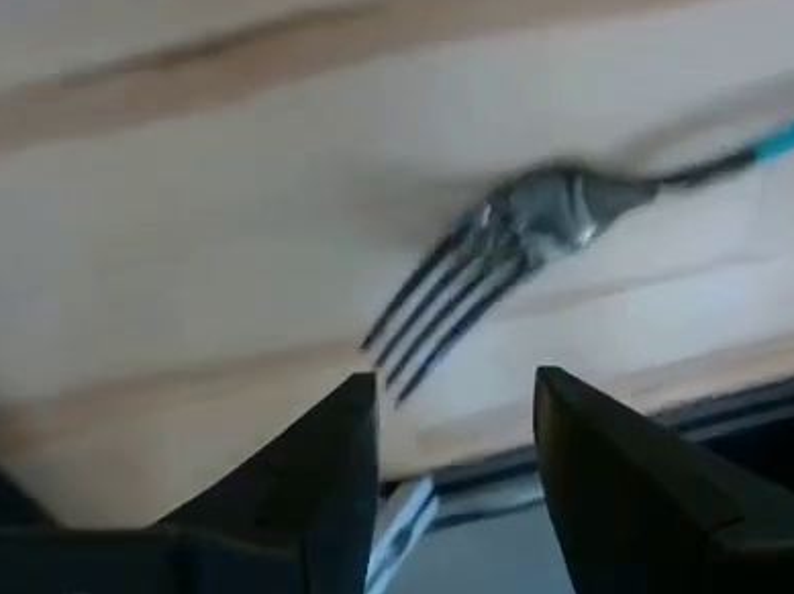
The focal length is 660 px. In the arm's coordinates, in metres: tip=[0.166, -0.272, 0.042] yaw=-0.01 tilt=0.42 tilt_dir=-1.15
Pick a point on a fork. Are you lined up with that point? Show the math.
Fork: at (519, 237)
Going straight down, the gripper lands at: (392, 209)
Error right in the image ~ 0.031 m
Error up in the image ~ -0.012 m
Image right, in the arm's axes = (cos(yaw), sin(yaw)) = (cos(-0.01), sin(-0.01)) = (1.000, -0.010)
Image up, in the arm's axes = (-sin(yaw), cos(yaw)) = (0.010, 1.000)
Move = error right * image right + error up * image up = 0.031 * (1.000, -0.010) + (-0.012) * (0.010, 1.000) = (0.031, -0.012) m
New position = tip + move = (0.166, -0.272) + (0.031, -0.012) = (0.197, -0.284) m
Distance to move = sqrt(0.031**2 + (-0.012)**2) = 0.033 m
Lined up (within 0.02 m)? 0.033 >= 0.02, so no
